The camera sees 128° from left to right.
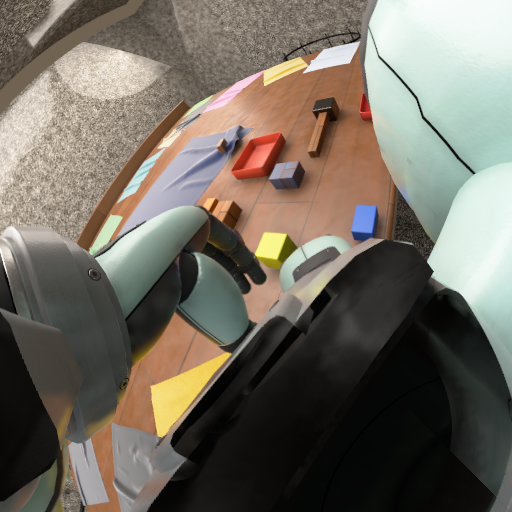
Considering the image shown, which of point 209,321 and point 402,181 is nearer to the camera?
point 402,181

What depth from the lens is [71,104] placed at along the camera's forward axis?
1.281 m

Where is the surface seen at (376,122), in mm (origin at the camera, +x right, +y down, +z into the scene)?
(31, -35, 46)

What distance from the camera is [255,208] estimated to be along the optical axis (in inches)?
19.13

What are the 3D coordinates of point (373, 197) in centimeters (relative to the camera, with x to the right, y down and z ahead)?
(19.6, -9.8, 33.9)

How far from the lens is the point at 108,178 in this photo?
5.809 feet

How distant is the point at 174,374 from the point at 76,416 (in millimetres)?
424

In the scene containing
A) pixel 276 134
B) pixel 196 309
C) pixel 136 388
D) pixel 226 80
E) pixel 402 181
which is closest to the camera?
pixel 402 181

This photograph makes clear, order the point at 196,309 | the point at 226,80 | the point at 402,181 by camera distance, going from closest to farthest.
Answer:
the point at 402,181
the point at 196,309
the point at 226,80

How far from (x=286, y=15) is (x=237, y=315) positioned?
2.481 metres

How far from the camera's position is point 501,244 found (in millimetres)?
15

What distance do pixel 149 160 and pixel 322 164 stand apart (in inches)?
55.50

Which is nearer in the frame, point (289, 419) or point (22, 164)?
point (289, 419)

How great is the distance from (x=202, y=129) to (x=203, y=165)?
0.471m

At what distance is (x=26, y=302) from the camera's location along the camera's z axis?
0.028 meters

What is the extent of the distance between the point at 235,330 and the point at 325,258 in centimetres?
7.1

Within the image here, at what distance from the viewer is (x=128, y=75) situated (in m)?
1.614

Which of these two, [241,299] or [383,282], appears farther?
[241,299]

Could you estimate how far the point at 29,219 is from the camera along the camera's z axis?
123.2cm

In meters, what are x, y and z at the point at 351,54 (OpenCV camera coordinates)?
(0.441, -0.930, 0.697)

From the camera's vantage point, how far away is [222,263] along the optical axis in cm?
19.2

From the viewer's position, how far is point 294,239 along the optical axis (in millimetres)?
389

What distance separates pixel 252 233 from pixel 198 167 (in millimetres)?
457
